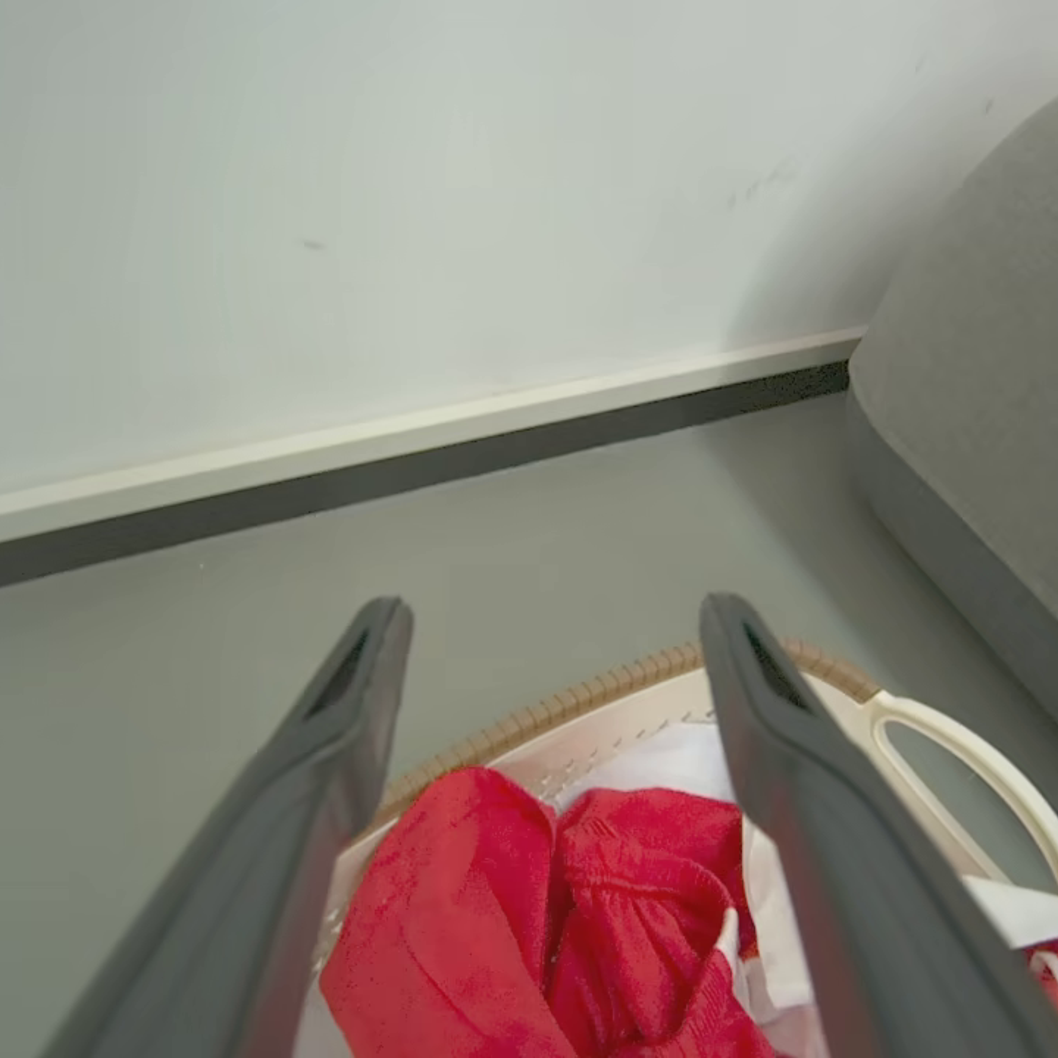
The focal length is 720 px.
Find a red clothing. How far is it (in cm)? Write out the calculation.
Pixel: (542, 945)
Edges: (348, 913), (745, 913)
Span in the image = 745 - 348 = 397 px
Physical span ≈ 15.4 cm
Distance from the camera = focal length * physical span / span in the image = 720 * 15.4 / 397 = 27.9 cm
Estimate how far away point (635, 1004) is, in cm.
24.1
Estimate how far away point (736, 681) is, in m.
0.089
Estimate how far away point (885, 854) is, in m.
0.065
